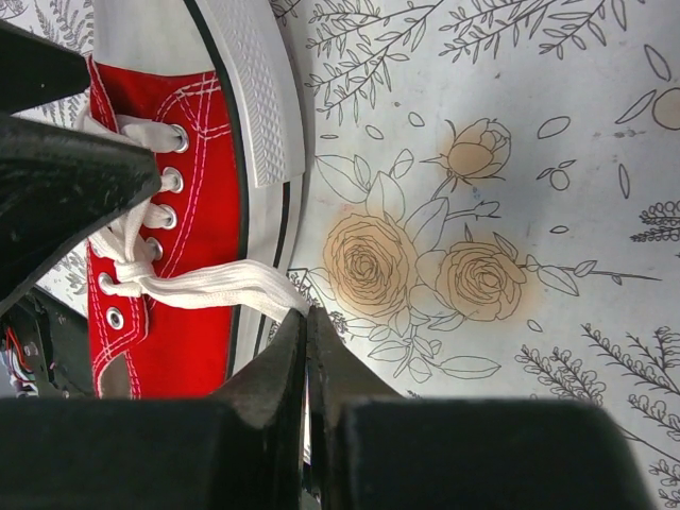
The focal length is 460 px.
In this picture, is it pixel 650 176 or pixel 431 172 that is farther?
pixel 431 172

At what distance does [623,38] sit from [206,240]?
13.6 cm

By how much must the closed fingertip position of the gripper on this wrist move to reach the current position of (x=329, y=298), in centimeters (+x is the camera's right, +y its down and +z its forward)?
(0.6, -0.3, 3.6)

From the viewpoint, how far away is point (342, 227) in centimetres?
17.3

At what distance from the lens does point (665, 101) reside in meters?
0.110

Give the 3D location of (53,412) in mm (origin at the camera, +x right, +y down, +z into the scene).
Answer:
(-21, 12, 32)

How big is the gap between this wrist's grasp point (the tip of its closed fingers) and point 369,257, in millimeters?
35

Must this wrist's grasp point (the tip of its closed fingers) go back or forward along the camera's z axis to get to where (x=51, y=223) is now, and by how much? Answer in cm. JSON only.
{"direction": "back", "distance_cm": 3.6}

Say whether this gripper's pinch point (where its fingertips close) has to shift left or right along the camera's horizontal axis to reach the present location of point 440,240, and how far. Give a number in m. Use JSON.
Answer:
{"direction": "right", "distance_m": 0.043}

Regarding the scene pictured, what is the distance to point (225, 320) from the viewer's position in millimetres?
180

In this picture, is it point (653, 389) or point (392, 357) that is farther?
point (392, 357)

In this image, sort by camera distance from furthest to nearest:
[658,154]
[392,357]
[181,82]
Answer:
1. [392,357]
2. [181,82]
3. [658,154]

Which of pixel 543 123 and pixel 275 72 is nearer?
pixel 543 123

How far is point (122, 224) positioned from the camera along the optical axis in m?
0.168

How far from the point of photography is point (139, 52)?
0.149 metres

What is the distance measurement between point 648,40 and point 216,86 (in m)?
0.114

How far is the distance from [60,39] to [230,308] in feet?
0.688

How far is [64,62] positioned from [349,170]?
103mm

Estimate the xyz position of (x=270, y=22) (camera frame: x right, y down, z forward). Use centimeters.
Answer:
(-2.3, -7.6, 14.9)

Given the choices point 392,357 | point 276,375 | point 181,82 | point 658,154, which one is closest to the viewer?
point 276,375

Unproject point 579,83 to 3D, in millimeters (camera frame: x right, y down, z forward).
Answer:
(60, -43, 119)

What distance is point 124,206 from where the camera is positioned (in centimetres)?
12.7

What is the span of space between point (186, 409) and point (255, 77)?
133 millimetres

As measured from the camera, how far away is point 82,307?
333mm

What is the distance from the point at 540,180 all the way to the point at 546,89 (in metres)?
0.023

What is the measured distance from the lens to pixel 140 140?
0.159 meters

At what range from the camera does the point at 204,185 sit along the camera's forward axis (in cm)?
15.9
